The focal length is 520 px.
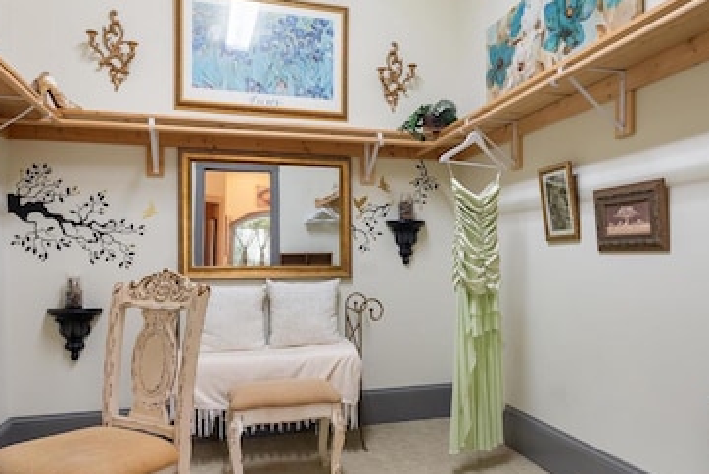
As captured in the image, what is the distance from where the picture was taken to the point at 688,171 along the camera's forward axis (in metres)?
2.01

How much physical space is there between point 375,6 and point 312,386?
278 centimetres

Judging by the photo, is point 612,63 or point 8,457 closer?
point 8,457

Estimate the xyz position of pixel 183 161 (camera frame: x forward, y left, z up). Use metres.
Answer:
(3.49, 1.11, 0.48)

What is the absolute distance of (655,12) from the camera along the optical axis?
1873 millimetres

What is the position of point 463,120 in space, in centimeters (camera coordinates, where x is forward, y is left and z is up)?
(329, -69, 72)

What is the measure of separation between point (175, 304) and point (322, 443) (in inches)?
55.2

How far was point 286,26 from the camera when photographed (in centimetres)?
374

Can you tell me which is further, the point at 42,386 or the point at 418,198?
the point at 418,198

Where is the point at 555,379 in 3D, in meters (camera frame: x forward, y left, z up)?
(2.78, -1.11, -0.79)

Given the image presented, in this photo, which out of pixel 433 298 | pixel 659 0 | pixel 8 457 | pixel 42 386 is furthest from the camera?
pixel 433 298

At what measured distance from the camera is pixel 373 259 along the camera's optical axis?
3.81 m

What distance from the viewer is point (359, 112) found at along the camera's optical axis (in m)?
3.87

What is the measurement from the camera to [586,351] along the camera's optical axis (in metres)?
2.56

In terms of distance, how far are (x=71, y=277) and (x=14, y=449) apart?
5.63 feet

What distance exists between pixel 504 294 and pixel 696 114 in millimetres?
1606

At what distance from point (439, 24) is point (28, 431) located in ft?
13.0

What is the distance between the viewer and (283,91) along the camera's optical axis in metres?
3.73

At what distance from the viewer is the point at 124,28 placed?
350cm

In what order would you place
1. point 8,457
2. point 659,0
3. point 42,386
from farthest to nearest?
point 42,386, point 659,0, point 8,457

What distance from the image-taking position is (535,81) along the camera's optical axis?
2502 mm

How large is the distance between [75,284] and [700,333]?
334 cm

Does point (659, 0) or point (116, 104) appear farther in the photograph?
point (116, 104)
